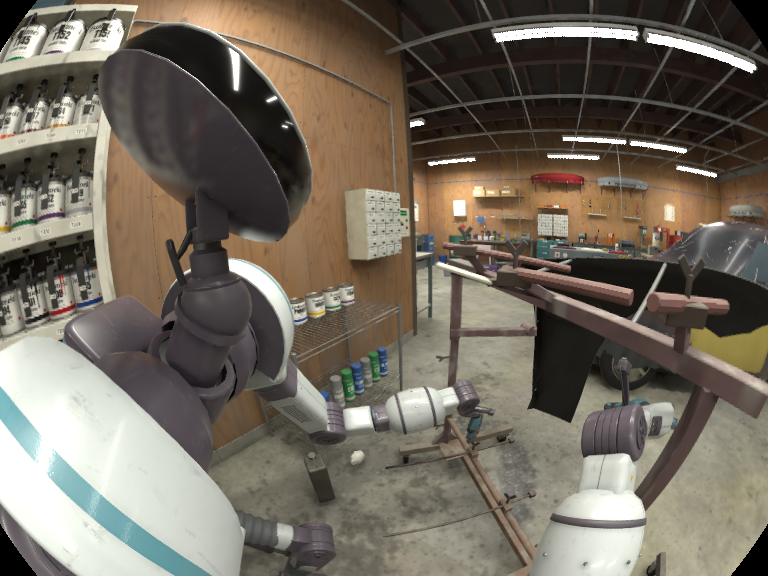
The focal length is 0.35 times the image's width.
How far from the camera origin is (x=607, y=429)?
0.227m

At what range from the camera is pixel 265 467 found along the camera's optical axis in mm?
1180

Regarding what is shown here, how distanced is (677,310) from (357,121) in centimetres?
220.5

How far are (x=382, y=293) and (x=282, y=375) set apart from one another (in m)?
1.900

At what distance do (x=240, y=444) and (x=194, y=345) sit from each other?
1.553 metres

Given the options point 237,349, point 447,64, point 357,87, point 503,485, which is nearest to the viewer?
point 237,349

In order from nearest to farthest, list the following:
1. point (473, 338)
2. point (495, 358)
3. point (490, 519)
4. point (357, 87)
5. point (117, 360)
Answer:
point (117, 360)
point (490, 519)
point (357, 87)
point (495, 358)
point (473, 338)

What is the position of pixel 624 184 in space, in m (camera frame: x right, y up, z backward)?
(5.962, 2.566, -4.508)

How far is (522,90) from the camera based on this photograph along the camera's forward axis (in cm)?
428.3

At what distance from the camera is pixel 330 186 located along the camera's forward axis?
1729mm

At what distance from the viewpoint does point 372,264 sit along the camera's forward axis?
220.8 cm

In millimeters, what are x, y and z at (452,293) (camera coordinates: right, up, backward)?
(269, -22, -1043)

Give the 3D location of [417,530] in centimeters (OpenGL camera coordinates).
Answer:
(10.1, -73.5, -58.7)

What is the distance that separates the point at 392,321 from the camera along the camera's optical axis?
2.549 metres

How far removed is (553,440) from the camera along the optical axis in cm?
122.6

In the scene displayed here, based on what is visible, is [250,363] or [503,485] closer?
[250,363]

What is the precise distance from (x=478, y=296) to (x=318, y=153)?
3.610 meters

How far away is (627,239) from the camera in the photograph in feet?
15.889

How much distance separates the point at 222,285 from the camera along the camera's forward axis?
0.200 meters

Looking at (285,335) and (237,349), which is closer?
(237,349)

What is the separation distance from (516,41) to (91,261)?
4.901 meters

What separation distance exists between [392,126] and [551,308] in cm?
228.9

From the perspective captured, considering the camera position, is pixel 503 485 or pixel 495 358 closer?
pixel 503 485
